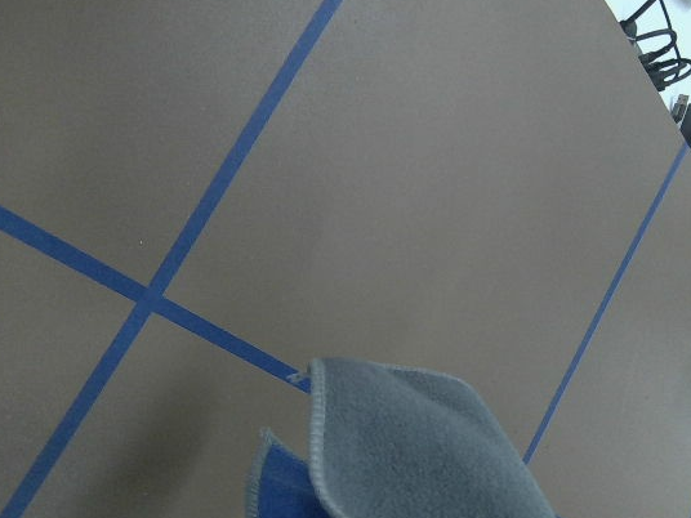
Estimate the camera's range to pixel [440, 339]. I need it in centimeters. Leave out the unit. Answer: 47.0
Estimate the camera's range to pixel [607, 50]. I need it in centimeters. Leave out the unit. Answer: 52.8
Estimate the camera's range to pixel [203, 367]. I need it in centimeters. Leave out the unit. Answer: 35.9
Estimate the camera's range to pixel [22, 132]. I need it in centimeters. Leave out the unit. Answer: 28.5
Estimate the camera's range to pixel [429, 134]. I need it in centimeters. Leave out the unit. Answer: 42.9
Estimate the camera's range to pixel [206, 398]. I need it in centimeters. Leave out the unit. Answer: 36.4
